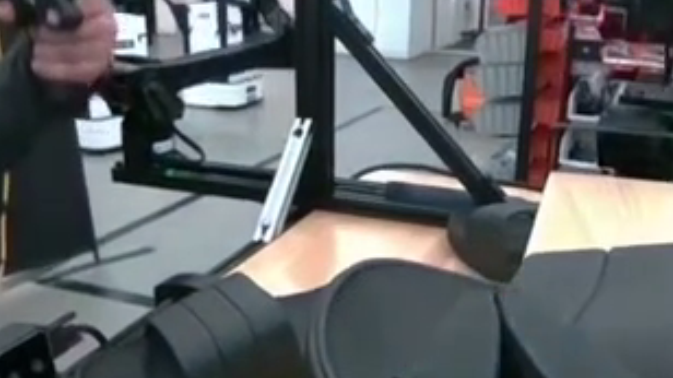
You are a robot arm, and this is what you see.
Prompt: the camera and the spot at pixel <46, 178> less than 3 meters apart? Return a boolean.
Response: true

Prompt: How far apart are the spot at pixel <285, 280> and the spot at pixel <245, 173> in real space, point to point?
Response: around 0.27 meters

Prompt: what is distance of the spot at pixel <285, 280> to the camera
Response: around 0.63 meters

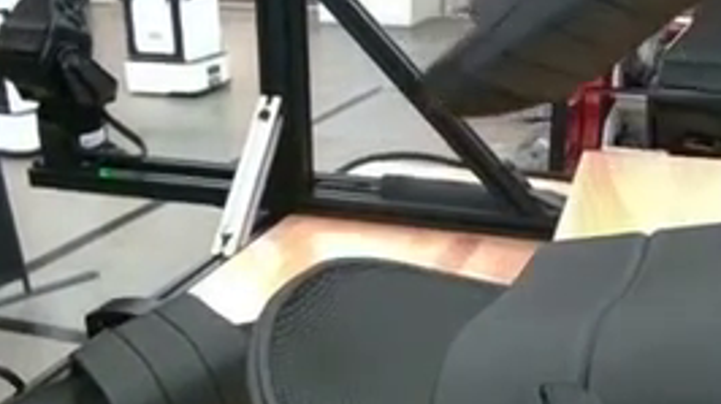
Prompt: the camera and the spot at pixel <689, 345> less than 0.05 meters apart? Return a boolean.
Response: false

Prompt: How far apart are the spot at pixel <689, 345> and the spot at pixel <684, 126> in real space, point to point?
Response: around 0.59 meters

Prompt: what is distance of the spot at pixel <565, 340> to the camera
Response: around 0.13 meters

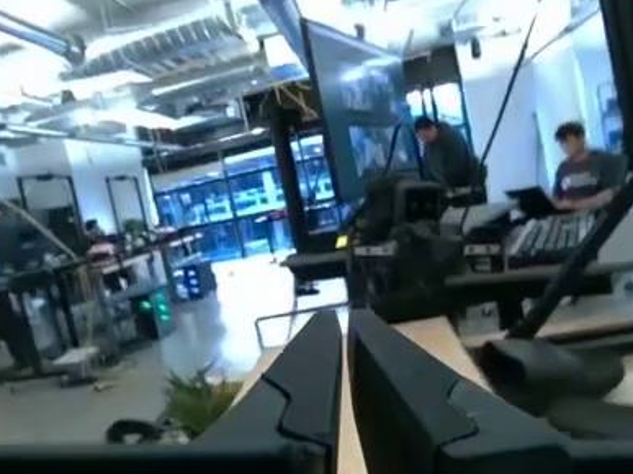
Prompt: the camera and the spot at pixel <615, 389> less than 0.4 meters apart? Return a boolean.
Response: false

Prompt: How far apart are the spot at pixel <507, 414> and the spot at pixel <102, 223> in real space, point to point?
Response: around 5.45 meters

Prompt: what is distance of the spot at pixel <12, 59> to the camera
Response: around 4.42 meters

